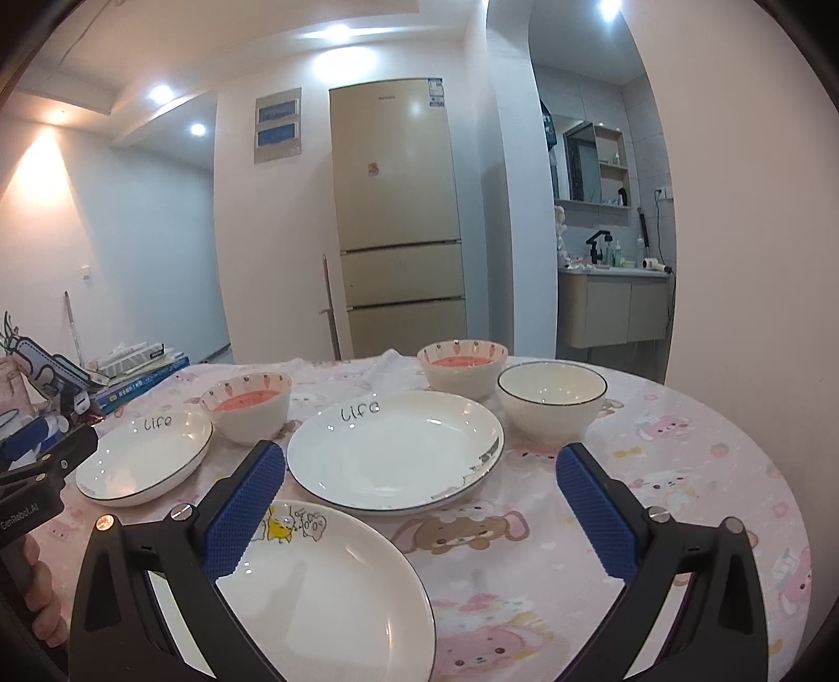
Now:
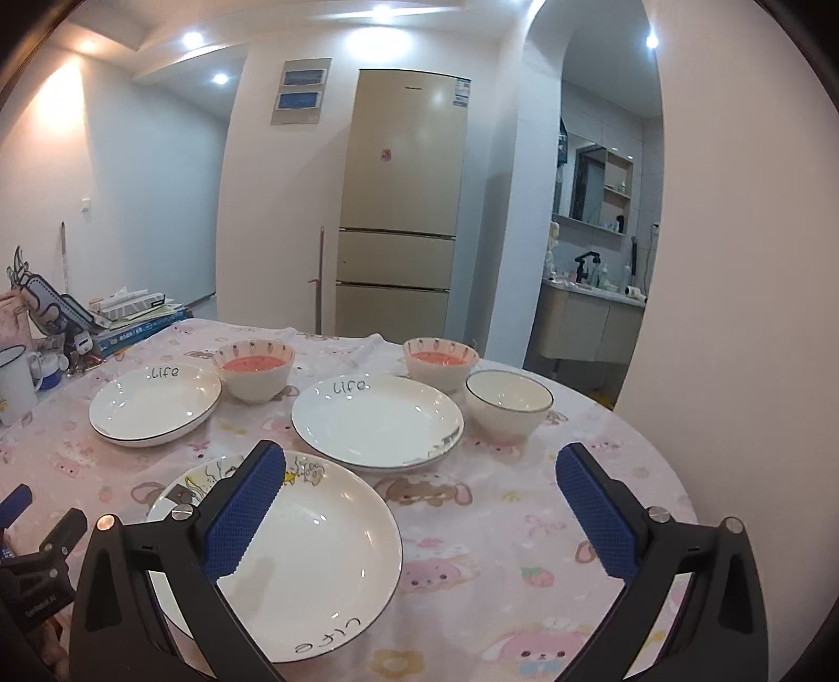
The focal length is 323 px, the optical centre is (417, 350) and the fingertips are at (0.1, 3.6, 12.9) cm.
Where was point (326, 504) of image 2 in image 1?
[332, 565]
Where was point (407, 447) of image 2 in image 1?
[437, 475]
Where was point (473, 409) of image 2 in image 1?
[512, 413]
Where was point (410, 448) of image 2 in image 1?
[440, 476]
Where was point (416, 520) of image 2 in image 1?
[457, 572]
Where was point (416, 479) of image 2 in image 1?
[450, 516]
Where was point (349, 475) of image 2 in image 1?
[356, 524]
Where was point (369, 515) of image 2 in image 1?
[384, 575]
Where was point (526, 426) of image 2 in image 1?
[580, 421]
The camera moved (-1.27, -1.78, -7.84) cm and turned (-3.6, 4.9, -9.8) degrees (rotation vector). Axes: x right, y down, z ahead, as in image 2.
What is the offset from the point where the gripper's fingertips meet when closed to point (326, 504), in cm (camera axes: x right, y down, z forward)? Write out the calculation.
In image 1: (332, 565)
Lens distortion: too large to triangulate
Depth by eye ≈ 25.5 cm
Right of the camera ≈ -8.1 cm
Down from the camera ≈ 13.7 cm
Offset = (right, down, depth) - fingertips = (-8.1, 13.7, 25.5) - (0.1, 3.6, 12.9) = (-8.2, 10.1, 12.6) cm
If I closed now, would that point be between the fingertips? no
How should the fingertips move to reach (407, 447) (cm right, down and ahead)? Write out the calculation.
In image 1: (437, 475)
Lens distortion: small
Corrected for the turn = (437, 475) rotated by (3.6, -4.9, 9.8) degrees = (390, 452)
Shift in x = 390 - 407 = -17 px
Pixels from centre = 390 - 417 = -27 px
Depth = (focal length × move right - pixels from centre × move ahead) / shift = (323 × (-1.27) - (-27) × (-7.84)) / (-17) = (-410.21 - 211.68) / (-17) = -621.89 / (-17) = 36.6 cm
Right of the camera ≈ -1.2 cm
Down from the camera ≈ 11.4 cm
Offset = (right, down, depth) - fingertips = (-1.2, 11.4, 36.6) - (0.1, 3.6, 12.9) = (-1.3, 7.8, 23.7) cm
If I closed now, would that point be between the fingertips? no
